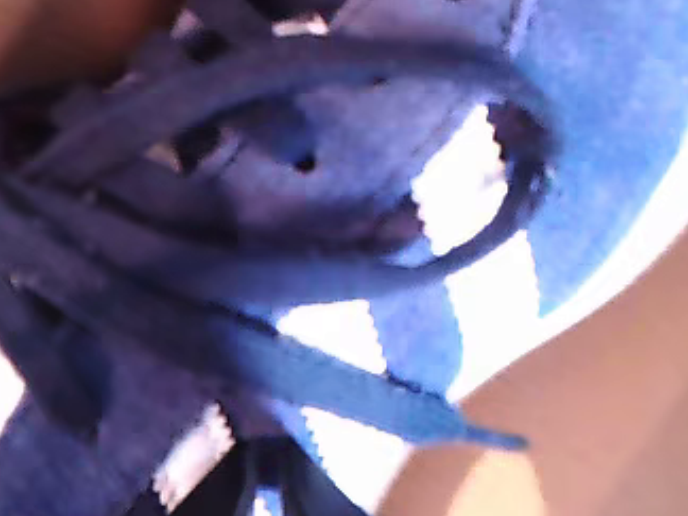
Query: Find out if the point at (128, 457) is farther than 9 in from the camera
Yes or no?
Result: no
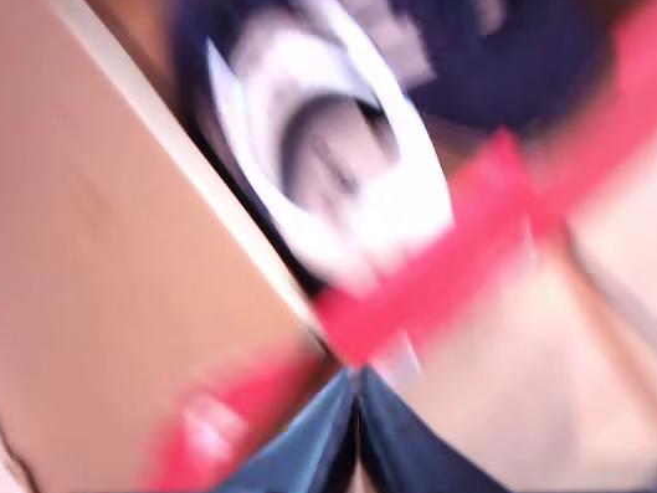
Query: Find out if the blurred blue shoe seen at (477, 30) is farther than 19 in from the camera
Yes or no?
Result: no
